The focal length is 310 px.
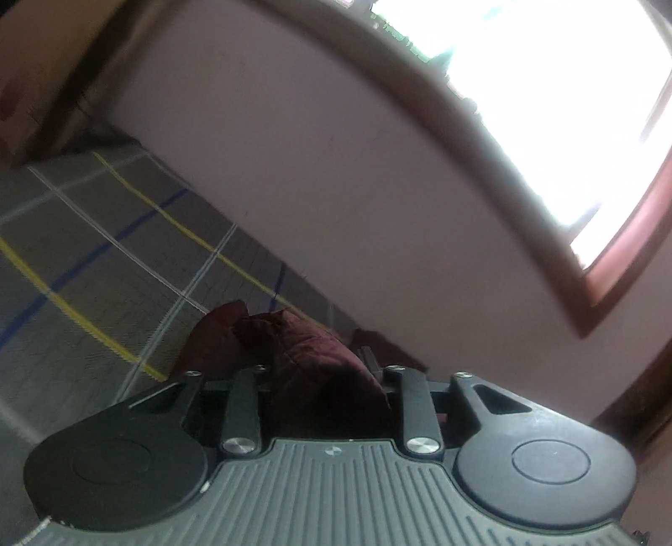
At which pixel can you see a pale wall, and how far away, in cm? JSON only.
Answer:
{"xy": [336, 189], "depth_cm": 46.9}

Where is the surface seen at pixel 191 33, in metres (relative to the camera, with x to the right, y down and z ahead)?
(-0.236, -0.411, 0.353)

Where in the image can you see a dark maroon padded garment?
[303,349]

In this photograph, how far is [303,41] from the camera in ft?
1.221

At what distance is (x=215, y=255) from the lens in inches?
15.52

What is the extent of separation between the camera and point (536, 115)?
471mm

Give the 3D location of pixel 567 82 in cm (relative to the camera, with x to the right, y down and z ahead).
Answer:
(51.1, -43.8, 43.3)

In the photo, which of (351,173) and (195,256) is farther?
(351,173)

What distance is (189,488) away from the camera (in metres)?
0.044

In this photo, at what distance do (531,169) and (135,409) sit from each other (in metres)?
0.694

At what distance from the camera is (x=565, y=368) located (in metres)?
0.604

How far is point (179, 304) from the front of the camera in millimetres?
295

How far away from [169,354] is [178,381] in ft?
0.633

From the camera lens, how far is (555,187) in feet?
1.726

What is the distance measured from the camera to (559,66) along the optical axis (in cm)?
42.1

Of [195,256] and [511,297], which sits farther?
[511,297]

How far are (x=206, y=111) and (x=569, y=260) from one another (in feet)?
2.370

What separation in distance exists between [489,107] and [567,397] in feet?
2.492

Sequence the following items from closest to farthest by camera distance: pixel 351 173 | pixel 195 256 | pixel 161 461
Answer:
pixel 161 461 < pixel 195 256 < pixel 351 173

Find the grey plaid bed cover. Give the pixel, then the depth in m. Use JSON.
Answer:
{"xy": [84, 252], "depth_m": 0.235}
